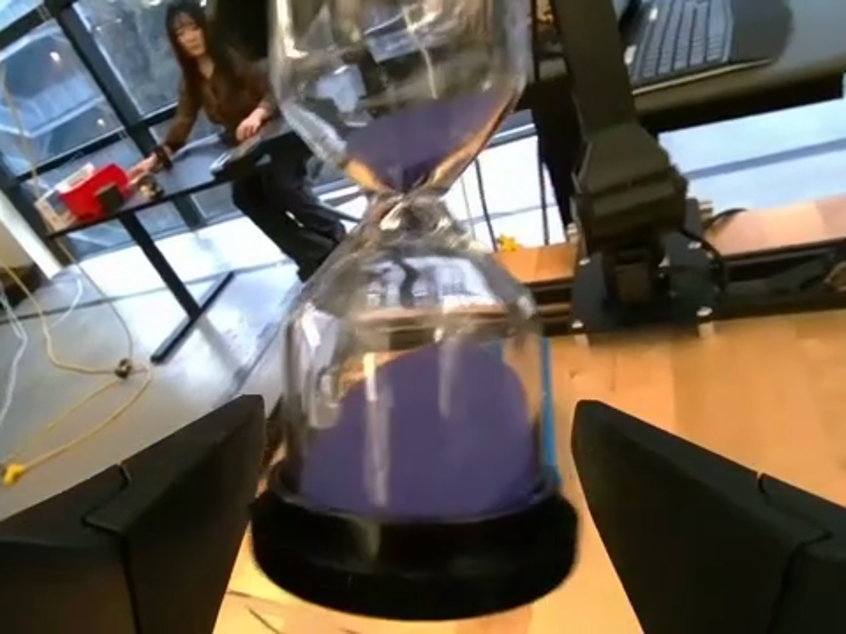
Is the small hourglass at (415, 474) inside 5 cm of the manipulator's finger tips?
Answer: Yes
